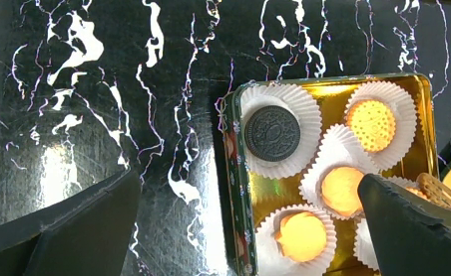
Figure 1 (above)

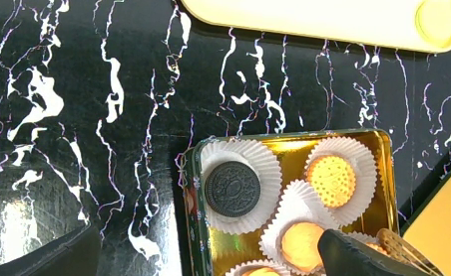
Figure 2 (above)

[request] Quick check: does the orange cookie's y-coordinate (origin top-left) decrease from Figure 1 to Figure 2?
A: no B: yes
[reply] A
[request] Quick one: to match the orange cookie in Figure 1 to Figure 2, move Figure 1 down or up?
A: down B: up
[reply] A
